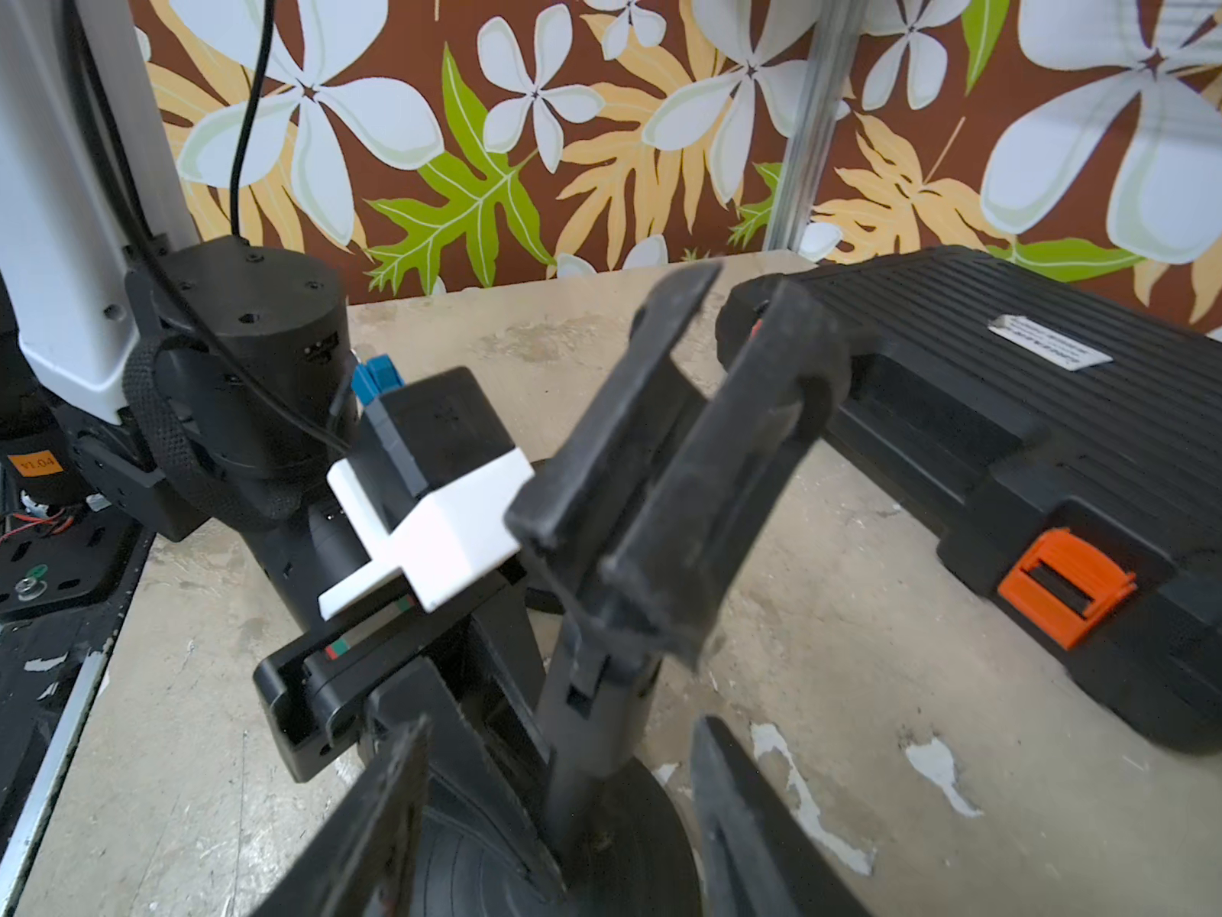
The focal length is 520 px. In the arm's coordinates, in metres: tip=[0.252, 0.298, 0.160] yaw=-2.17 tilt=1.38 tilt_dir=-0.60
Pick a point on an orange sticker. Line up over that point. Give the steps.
Orange sticker: pixel (35, 464)
Going straight down, the gripper lands at: (550, 906)
Offset right in the picture ~ -0.313 m
Offset up in the picture ~ 0.196 m
Picture right, in the arm's axes = (cos(yaw), sin(yaw)) = (cos(-2.17), sin(-2.17)) = (-0.564, -0.826)
Picture up, in the arm's axes = (-sin(yaw), cos(yaw)) = (0.826, -0.564)
Move = offset right * picture right + offset up * picture up = -0.313 * (-0.564, -0.826) + 0.196 * (0.826, -0.564) = (0.338, 0.148) m
Goal = tip + move = (0.252, 0.298) + (0.338, 0.148) = (0.590, 0.446) m
Length of the move = sqrt(0.338**2 + 0.148**2) = 0.369 m
Lined up before moving (within 0.02 m)? 0.369 >= 0.02, so no
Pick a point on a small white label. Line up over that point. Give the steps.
Small white label: pixel (1051, 345)
Going straight down, the gripper lands at: (550, 906)
Offset right in the picture ~ 0.340 m
Offset up in the picture ~ 0.281 m
Picture right, in the arm's axes = (cos(yaw), sin(yaw)) = (cos(-2.17), sin(-2.17)) = (-0.564, -0.826)
Picture up, in the arm's axes = (-sin(yaw), cos(yaw)) = (0.826, -0.564)
Move = offset right * picture right + offset up * picture up = 0.340 * (-0.564, -0.826) + 0.281 * (0.826, -0.564) = (0.040, -0.439) m
Goal = tip + move = (0.252, 0.298) + (0.040, -0.439) = (0.292, -0.141) m
Length of the move = sqrt(0.040**2 + (-0.439)**2) = 0.441 m
Lined up before moving (within 0.02 m)? 0.441 >= 0.02, so no
